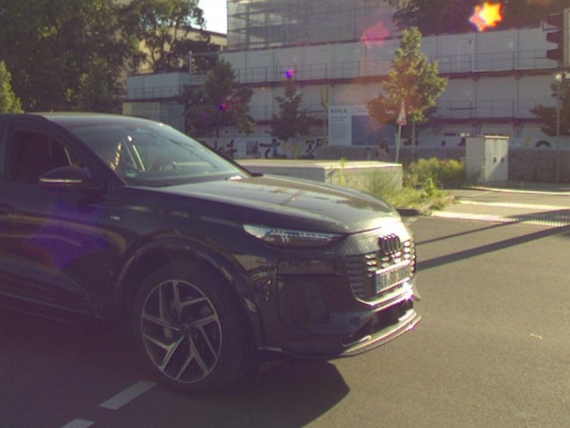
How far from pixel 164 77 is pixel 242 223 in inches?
2892

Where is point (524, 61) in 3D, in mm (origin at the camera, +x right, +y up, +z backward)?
(14196, 9137, -49375)

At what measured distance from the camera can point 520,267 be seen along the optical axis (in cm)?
881

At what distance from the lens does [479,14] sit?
186ft

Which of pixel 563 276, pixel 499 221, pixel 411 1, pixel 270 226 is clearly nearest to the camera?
pixel 270 226

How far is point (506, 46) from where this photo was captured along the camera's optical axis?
4986 cm

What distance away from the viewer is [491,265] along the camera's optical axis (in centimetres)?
890

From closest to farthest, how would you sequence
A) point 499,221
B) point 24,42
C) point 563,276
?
1. point 563,276
2. point 499,221
3. point 24,42

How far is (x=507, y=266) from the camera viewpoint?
28.7 feet

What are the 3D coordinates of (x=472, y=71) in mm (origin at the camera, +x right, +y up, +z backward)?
(11304, 8697, -49730)

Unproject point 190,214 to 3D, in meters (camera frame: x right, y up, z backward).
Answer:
(-0.56, -0.01, -4.43)

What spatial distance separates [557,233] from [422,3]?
58717mm

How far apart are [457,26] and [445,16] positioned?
59.9 inches

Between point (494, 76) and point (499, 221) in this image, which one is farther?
point (494, 76)

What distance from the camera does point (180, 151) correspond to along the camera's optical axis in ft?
20.6

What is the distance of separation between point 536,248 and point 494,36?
42.7 meters

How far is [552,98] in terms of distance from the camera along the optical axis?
4808 cm

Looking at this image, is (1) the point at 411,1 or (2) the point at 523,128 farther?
(1) the point at 411,1

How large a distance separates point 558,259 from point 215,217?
597 centimetres

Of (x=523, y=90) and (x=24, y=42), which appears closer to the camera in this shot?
(x=523, y=90)

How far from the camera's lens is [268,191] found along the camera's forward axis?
201 inches

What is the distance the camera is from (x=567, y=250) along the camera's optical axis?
993cm

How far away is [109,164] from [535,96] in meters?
46.6
